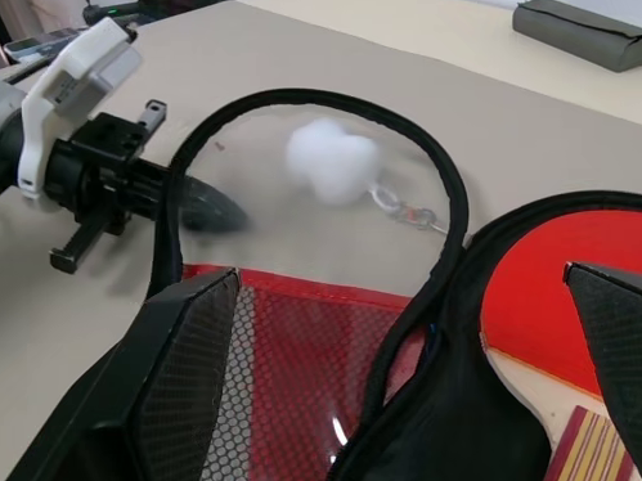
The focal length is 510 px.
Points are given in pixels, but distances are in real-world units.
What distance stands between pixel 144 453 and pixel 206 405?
2.1 cm

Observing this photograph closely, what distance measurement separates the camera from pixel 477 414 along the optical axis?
217 mm

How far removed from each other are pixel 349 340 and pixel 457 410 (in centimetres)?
6.2

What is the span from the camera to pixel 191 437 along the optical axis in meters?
0.077

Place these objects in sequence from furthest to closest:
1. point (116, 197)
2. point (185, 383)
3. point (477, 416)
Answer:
point (116, 197), point (477, 416), point (185, 383)

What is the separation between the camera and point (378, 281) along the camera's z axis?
0.299 meters

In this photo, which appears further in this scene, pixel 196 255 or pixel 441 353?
pixel 196 255

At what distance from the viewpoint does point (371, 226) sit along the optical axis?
330mm

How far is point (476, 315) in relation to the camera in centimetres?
25.1

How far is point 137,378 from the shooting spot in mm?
65

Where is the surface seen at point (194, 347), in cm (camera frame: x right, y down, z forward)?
(-1.9, 1.7, 7.9)

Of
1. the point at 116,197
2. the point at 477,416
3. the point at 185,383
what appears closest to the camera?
the point at 185,383

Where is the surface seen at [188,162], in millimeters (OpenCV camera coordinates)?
(-88, -52, 342)

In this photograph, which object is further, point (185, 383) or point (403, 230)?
point (403, 230)

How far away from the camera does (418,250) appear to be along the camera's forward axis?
0.315 meters

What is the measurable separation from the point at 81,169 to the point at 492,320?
0.235 metres

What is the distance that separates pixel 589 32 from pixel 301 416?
590mm

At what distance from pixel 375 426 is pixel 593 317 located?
0.140 metres

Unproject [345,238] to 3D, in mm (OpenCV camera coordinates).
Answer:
(16, -1, 323)

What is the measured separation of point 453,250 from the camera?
0.284 metres

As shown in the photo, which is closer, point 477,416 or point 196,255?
point 477,416

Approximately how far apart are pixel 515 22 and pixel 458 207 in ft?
1.609

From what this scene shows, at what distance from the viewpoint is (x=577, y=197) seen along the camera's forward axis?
0.306 meters
